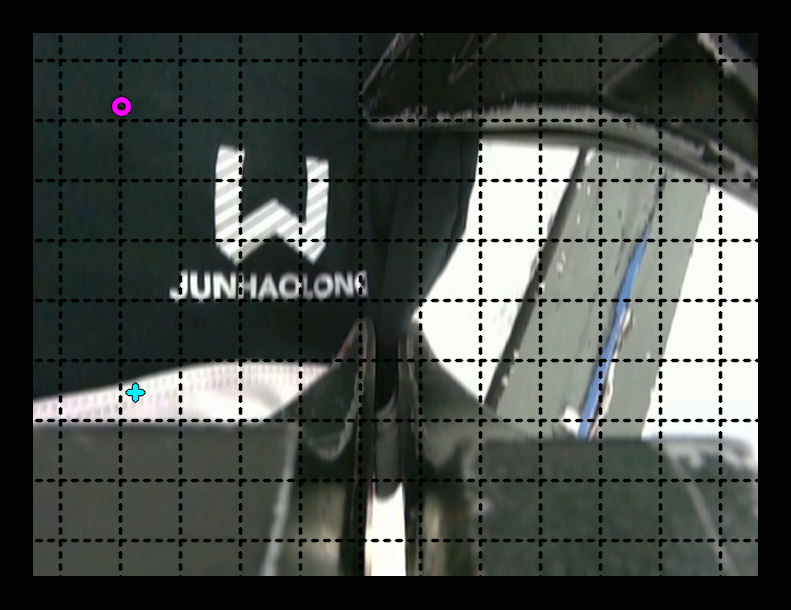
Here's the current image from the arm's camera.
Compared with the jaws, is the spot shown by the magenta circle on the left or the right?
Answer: left
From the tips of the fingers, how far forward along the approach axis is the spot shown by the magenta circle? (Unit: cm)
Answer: 2.4
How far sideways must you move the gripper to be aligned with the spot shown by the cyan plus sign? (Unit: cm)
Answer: left 5.9
